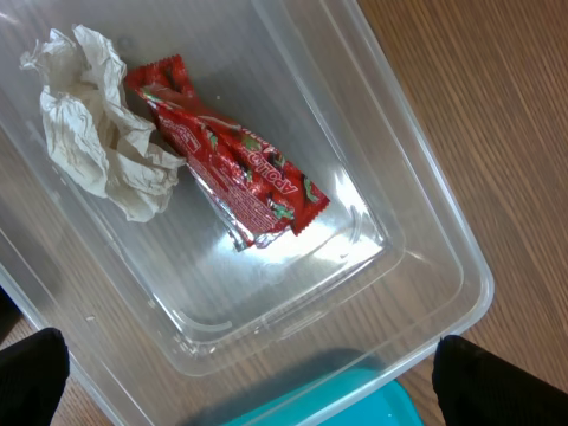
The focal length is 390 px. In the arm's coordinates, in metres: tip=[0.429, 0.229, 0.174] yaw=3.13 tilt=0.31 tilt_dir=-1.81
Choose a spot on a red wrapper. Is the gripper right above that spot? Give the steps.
Red wrapper: at (268, 200)
Where the gripper would land: (234, 229)
Gap right in the image ≈ 0.019 m
Gap up in the image ≈ 0.021 m
Image right, in the arm's axes = (cos(yaw), sin(yaw)) = (cos(3.13), sin(3.13)) = (-1.000, 0.012)
Image up, in the arm's axes = (-sin(yaw), cos(yaw)) = (-0.012, -1.000)
Move = gap right * image right + gap up * image up = 0.019 * (-1.000, 0.012) + 0.021 * (-0.012, -1.000) = (-0.019, -0.021) m
New position = tip + move = (0.429, 0.229) + (-0.019, -0.021) = (0.410, 0.208) m
Distance to move = sqrt((-0.019)^2 + (-0.021)^2) = 0.028 m
Lined up (within 0.02 m)? 0.028 >= 0.02, so no
